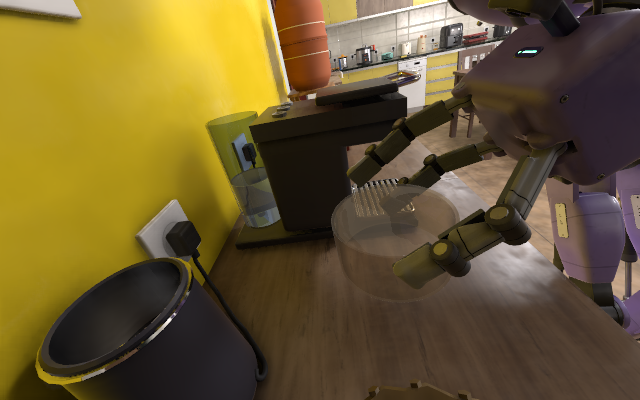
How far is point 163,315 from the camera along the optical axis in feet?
0.536

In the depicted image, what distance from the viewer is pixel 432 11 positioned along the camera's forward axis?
13.183 ft

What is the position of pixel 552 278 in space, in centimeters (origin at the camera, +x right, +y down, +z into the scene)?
(28.5, 9.6, 29.7)

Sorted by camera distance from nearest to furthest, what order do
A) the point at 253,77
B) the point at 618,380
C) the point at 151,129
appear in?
the point at 618,380 < the point at 151,129 < the point at 253,77

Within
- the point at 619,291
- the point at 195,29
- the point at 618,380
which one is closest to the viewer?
the point at 618,380

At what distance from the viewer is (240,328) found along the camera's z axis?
30.2cm

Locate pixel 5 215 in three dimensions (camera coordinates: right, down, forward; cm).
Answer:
(-23.0, 1.1, 17.8)

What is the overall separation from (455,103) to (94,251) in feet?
1.163

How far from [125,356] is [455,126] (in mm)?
3481

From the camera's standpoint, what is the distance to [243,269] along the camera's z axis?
1.331ft

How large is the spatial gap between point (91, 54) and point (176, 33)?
20.7 centimetres

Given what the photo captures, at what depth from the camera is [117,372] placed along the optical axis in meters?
0.149

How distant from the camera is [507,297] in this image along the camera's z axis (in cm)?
28.7

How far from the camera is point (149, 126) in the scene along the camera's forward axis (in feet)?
1.078

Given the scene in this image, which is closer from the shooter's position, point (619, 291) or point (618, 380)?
point (618, 380)

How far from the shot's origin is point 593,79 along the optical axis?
11.7 cm

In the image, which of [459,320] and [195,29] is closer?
[459,320]

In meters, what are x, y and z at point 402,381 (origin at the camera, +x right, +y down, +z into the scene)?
(0.080, 0.176, 0.235)

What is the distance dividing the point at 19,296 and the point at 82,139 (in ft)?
0.475

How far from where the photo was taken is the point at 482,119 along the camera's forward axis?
0.187 m

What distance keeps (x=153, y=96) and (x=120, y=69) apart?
2.00 inches

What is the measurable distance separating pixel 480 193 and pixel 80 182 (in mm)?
2300

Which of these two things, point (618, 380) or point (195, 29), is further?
point (195, 29)
